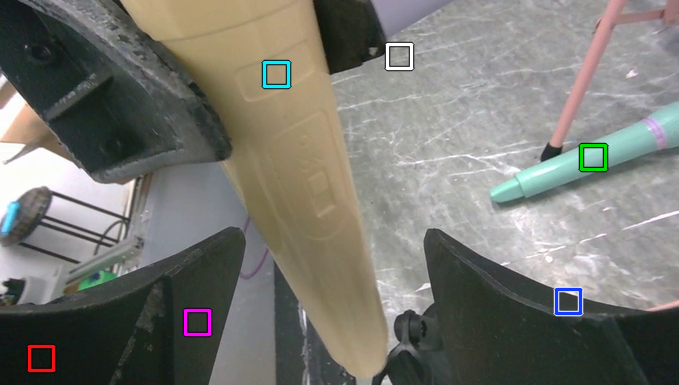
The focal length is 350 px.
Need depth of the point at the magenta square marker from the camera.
0.101 meters.

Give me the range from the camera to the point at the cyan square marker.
0.075 meters.

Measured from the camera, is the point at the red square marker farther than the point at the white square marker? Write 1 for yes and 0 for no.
0

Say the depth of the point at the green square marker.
0.375 meters.

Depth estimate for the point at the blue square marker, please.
0.071 meters.

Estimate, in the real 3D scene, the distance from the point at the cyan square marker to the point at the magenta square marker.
0.074 meters.

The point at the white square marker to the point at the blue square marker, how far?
0.652 meters.

